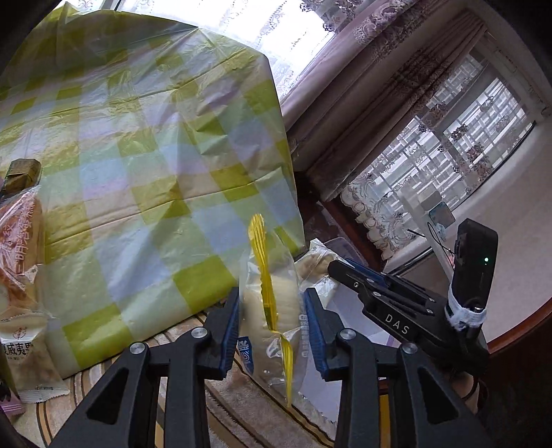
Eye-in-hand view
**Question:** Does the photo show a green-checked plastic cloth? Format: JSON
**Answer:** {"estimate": true}

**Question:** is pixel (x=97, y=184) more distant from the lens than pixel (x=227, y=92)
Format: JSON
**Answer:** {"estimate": false}

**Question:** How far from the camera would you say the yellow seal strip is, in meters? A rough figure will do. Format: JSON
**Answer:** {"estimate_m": 0.10}

